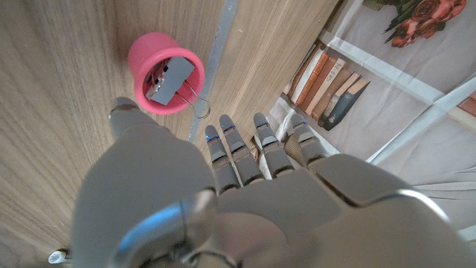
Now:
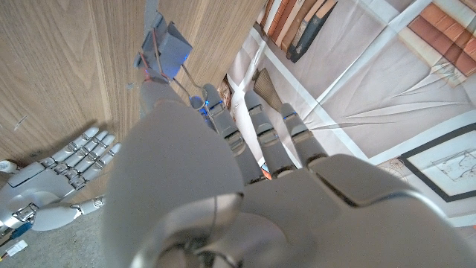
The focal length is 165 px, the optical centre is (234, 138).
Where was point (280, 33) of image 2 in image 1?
[309, 104]
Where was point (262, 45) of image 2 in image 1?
[290, 112]
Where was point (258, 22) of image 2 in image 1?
[285, 93]
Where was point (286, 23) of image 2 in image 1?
[316, 96]
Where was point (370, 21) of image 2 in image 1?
[411, 99]
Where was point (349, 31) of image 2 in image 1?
[388, 107]
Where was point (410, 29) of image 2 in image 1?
[462, 109]
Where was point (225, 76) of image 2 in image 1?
[253, 137]
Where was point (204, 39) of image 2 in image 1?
[238, 116]
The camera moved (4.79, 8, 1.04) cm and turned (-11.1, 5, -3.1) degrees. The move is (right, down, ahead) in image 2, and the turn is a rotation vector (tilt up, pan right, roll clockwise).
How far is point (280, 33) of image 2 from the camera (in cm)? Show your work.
Match in image 1: (309, 104)
Lens distortion: small, but non-square pixels can throw off triangulation
Depth by eye ≈ 38.6 cm
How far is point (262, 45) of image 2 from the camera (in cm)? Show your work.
Match in image 1: (290, 112)
Lens distortion: small, but non-square pixels can throw off triangulation
Depth by eye ≈ 43.4 cm
